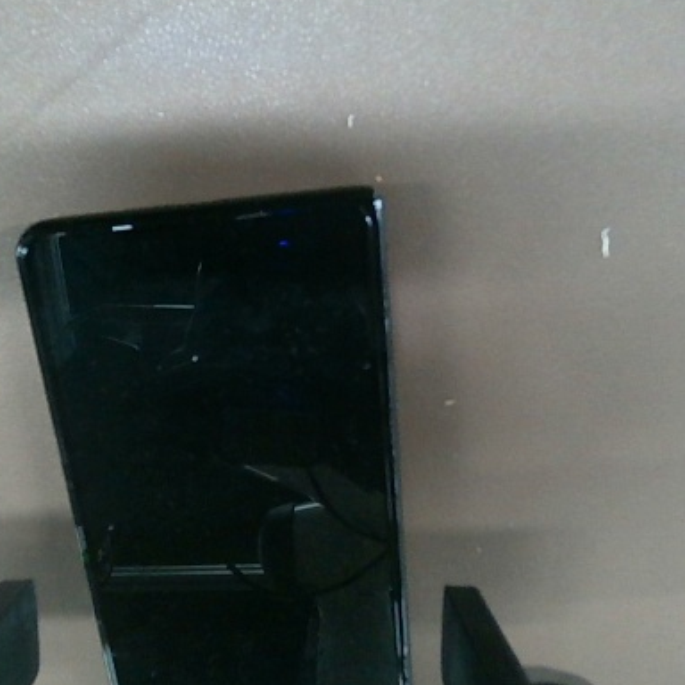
[request] Fingertips to the phone at (216, 453): how far? Roughly is fine.
[reply] roughly 2 inches
